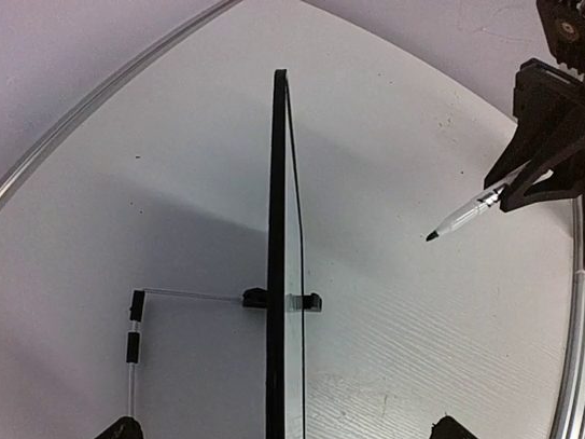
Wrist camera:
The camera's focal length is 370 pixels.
Gripper aimed at the pen at x=487, y=199, within 5 centimeters?

No

Does the TCP fall short of the pen at x=487, y=199 after 5 centimeters along its heading?

Yes

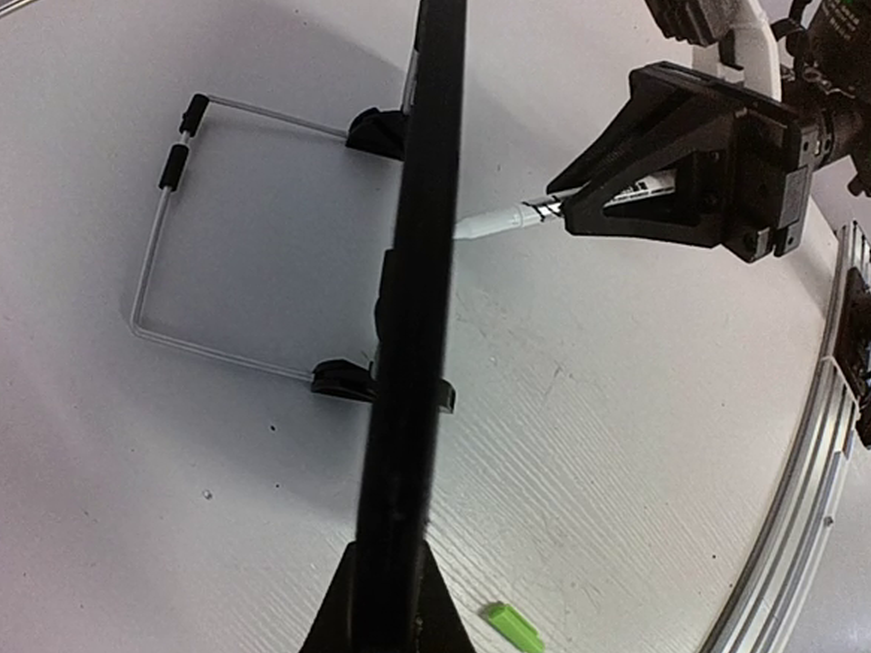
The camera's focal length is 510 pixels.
Does the TCP fall short of the green cap at x=502, y=614 after 3.6 centimeters along its heading?

Yes

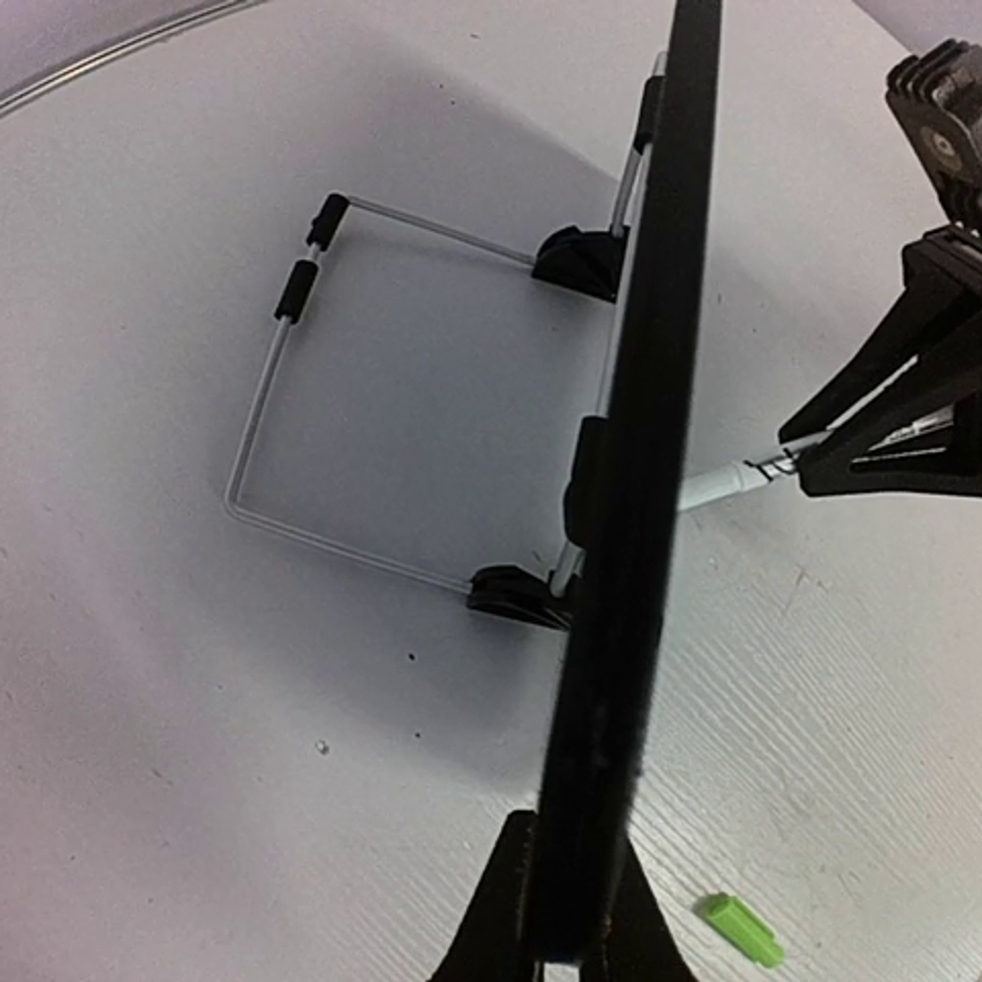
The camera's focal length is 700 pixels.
Does the TCP fall short of the green cap at x=721, y=911 after 10 centimeters along its heading?

No

